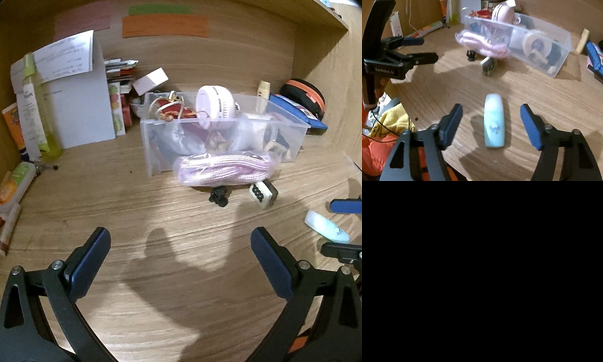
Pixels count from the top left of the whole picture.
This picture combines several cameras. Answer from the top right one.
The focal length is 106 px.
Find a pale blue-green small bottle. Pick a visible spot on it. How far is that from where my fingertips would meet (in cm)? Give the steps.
Where the fingertips would meet: pixel (492, 108), depth ≈ 12.9 cm
Pale blue-green small bottle: pixel (494, 122), depth ≈ 11.5 cm
Forward = object depth − fingertip depth = 11.5 − 12.9 = -1.4 cm
Right of the fingertips ≈ 0.3 cm
Down from the fingertips ≈ 1.4 cm
Straight-line distance = √(forward² + right² + down²) = √((-1.4)² + 0.3² + 1.4²) = 2.0 cm
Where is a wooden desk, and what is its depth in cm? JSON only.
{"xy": [544, 106], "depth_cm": 14.7}
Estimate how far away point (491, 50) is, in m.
0.175
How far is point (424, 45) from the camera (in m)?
0.285
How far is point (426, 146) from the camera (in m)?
0.048
